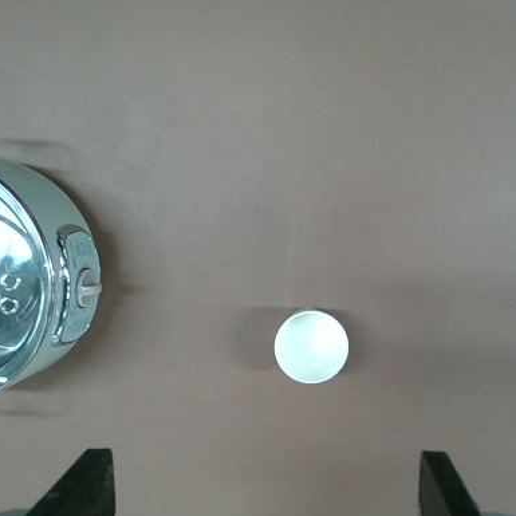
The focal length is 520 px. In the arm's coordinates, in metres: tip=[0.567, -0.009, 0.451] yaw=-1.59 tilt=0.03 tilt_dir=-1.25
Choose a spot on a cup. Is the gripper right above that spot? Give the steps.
Cup: at (311, 345)
Going straight down, the gripper lands at: (278, 306)
Error right in the picture ≈ 0.035 m
Error up in the picture ≈ -0.033 m
Picture right, in the arm's axes = (cos(yaw), sin(yaw)) = (cos(-1.59), sin(-1.59)) = (-0.019, -1.000)
Picture up, in the arm's axes = (-sin(yaw), cos(yaw)) = (1.000, -0.019)
Move = error right · picture right + error up · picture up = 0.035 · (-0.019, -1.000) + (-0.033) · (1.000, -0.019) = (-0.034, -0.034) m
Target = tip + move = (0.567, -0.009) + (-0.034, -0.034) = (0.533, -0.043) m
Length of the move = √((-0.034)² + (-0.034)²) = 0.048 m
Lined up (within 0.02 m)? 0.048 ≥ 0.02, so no
